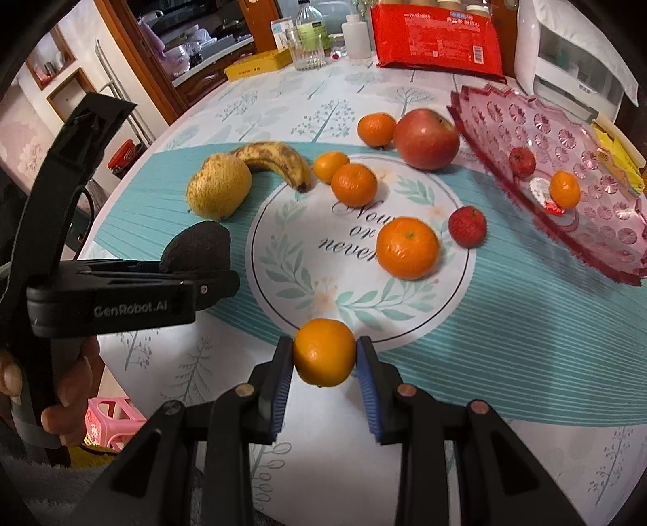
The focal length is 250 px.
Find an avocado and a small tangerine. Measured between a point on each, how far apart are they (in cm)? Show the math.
Avocado: at (198, 244), depth: about 16.0 cm
Small tangerine: at (324, 351), depth: about 10.3 cm
Offset across the image: about 10.6 cm
Depth offset = 16.0 - 10.3 = 5.7 cm
Distance = sqrt(offset across the image^2 + depth offset^2) = sqrt(10.6^2 + 5.7^2) = 12.0 cm
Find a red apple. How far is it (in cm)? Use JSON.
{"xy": [426, 137], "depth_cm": 18.1}
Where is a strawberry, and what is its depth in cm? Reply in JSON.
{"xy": [466, 226], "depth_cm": 16.3}
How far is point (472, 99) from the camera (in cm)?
18.1
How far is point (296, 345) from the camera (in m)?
0.110
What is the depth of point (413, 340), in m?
0.161
